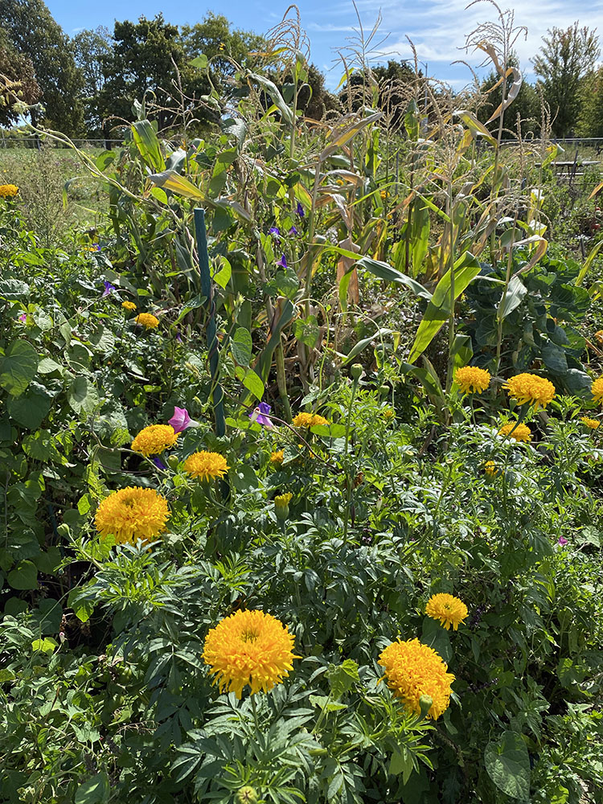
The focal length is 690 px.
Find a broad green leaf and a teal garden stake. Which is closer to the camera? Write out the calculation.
Broad green leaf: at (443, 302), depth ≈ 312.0 cm
Teal garden stake: at (211, 320), depth ≈ 229.0 cm
Compare the depths: 229.0 < 312.0
Closer to the camera: teal garden stake
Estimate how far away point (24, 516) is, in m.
2.451
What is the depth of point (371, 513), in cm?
214.1
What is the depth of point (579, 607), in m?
2.202
